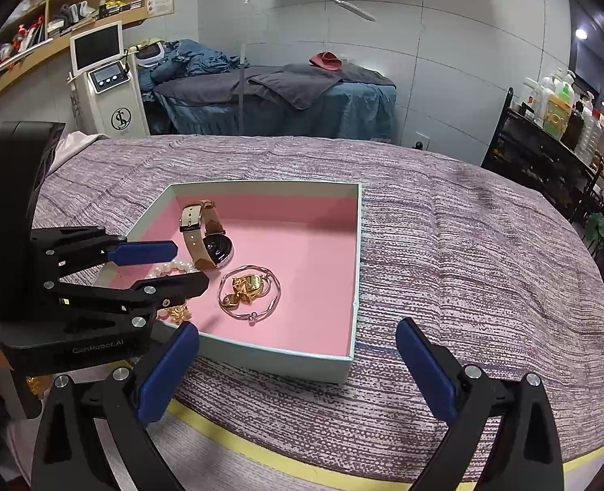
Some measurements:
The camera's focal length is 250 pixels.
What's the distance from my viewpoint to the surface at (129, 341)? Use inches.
Approximately 3.3 inches.
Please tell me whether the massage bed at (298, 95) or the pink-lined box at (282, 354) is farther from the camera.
That would be the massage bed.
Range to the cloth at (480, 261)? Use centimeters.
The camera is 18.7 centimeters from the cloth at (480, 261).
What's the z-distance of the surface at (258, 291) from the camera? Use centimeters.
Roughly 18.8 centimeters from the viewpoint.
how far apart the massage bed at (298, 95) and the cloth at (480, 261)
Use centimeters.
My estimate is 73.1 centimeters.
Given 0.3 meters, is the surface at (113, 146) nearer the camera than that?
no
